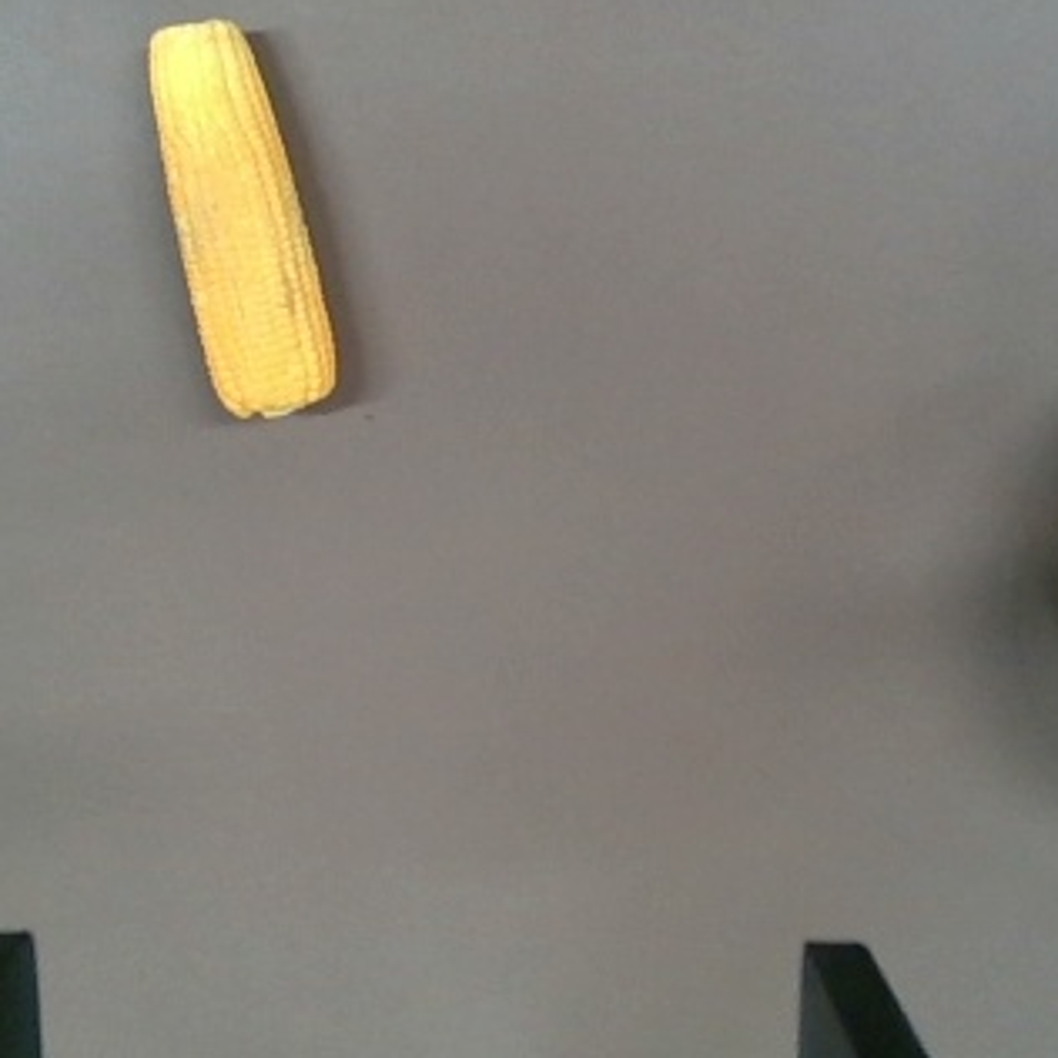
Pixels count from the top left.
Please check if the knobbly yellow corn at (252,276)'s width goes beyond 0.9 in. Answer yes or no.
yes
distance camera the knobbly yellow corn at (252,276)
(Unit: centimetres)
I'd say 50.4 cm.
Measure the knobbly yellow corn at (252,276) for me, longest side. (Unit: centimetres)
Somewhere around 15.3 cm.
